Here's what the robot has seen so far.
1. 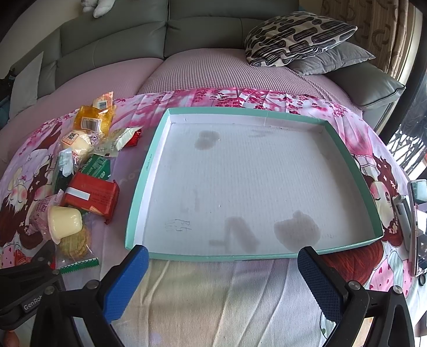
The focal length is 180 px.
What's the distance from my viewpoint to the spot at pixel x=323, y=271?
~67 mm.
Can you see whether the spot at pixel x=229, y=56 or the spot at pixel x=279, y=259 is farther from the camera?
The spot at pixel x=229, y=56.
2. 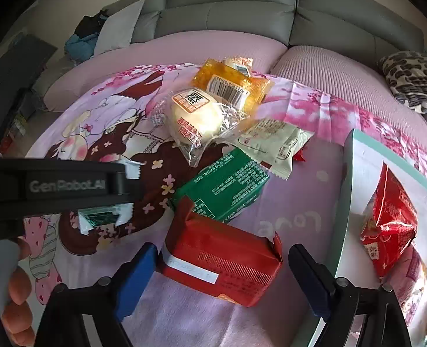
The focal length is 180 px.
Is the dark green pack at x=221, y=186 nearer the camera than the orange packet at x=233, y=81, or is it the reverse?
The dark green pack.
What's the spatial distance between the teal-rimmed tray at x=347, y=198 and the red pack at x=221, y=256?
~108 mm.
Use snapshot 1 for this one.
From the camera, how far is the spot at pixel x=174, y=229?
~180 mm.
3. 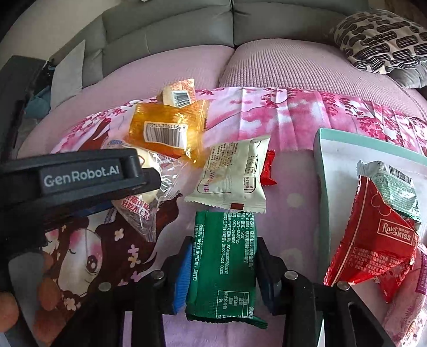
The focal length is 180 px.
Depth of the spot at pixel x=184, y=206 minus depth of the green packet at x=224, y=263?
~60 mm.
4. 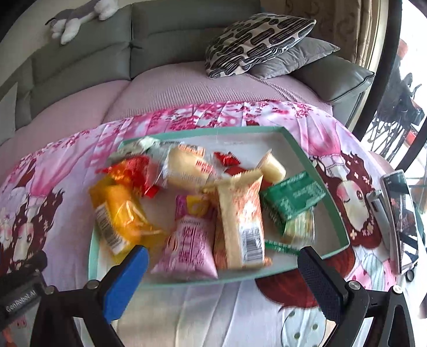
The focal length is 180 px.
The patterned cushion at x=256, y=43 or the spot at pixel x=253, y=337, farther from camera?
The patterned cushion at x=256, y=43.
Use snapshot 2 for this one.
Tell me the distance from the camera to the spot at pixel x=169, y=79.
~290 mm.
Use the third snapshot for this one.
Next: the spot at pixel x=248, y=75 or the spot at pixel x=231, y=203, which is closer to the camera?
The spot at pixel x=231, y=203.
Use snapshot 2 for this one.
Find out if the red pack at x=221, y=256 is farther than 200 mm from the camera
Nope.
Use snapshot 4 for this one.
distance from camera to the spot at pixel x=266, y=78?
~542 mm.
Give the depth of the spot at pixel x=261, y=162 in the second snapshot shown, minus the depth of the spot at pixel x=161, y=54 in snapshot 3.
-520 mm.
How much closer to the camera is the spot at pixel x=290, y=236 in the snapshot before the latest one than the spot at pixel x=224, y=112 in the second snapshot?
53 mm.
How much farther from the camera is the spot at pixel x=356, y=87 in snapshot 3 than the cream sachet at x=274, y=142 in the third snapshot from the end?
108 mm.
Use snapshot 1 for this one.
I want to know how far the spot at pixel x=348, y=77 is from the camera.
~477 mm.
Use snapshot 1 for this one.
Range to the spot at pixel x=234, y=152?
~254 mm.
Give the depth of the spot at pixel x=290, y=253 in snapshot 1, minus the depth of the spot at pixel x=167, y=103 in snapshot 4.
-309 mm.
